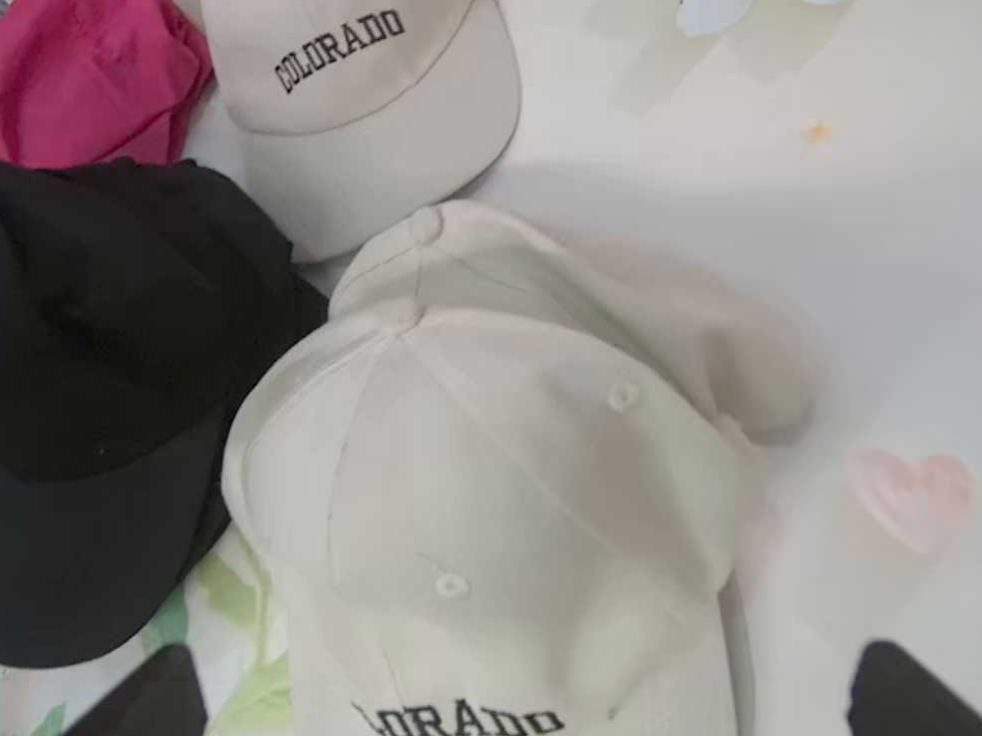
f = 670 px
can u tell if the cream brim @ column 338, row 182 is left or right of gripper left
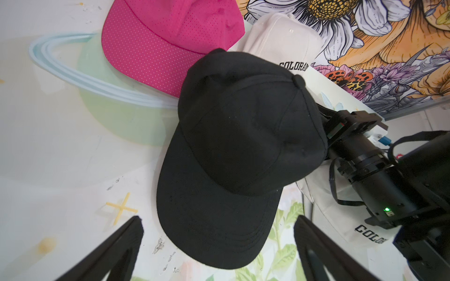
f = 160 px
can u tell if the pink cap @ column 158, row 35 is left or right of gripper left
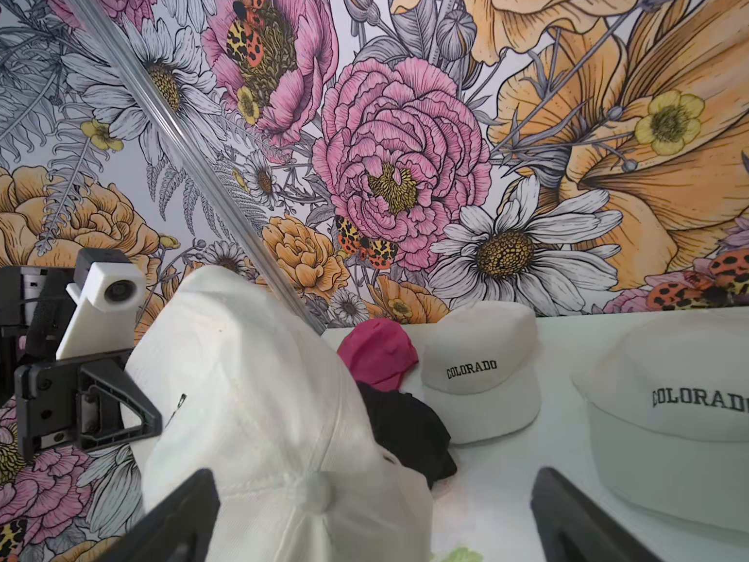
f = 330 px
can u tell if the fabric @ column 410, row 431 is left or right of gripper right
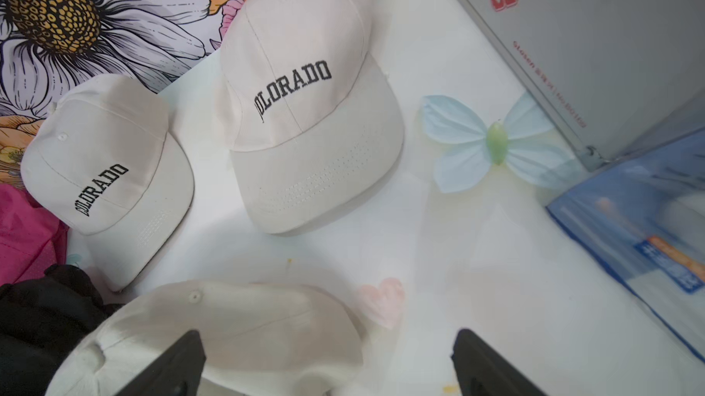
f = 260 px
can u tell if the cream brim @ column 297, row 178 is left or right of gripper left
